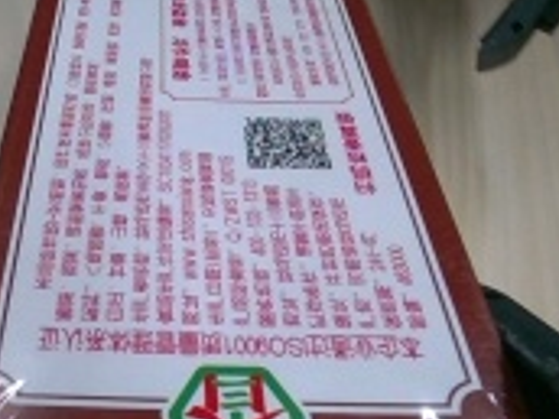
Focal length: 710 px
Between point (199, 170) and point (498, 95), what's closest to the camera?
point (199, 170)
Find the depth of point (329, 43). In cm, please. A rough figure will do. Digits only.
11
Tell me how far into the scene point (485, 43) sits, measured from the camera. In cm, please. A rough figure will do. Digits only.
23
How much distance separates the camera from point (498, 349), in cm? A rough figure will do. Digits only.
7
